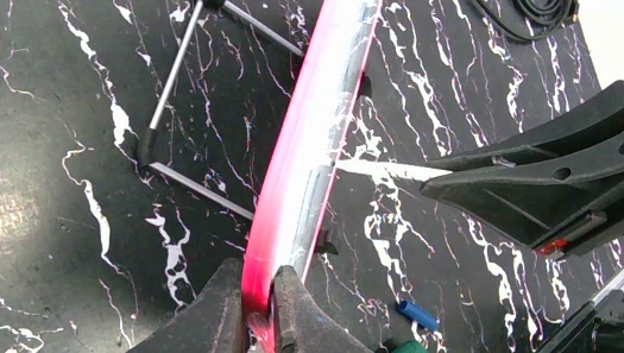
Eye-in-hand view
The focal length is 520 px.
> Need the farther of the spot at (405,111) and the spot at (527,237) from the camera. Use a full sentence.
Of the spot at (405,111) and the spot at (527,237), the one farther from the camera is the spot at (405,111).
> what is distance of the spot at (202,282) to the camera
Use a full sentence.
The camera sees the spot at (202,282) at a depth of 35.0 cm.
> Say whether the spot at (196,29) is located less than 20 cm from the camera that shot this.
No.
